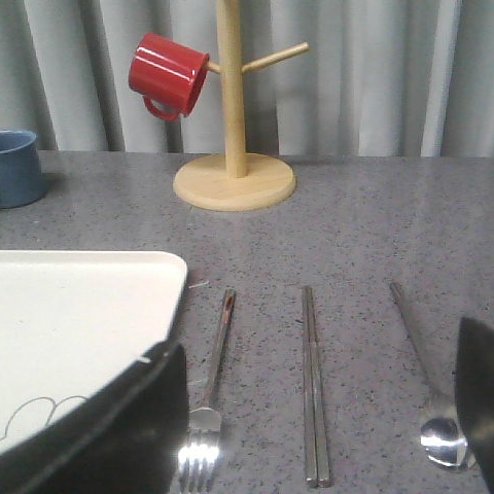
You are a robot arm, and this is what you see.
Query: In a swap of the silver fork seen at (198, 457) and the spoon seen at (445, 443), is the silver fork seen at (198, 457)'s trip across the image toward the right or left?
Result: Right.
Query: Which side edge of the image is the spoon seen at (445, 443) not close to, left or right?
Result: Left.
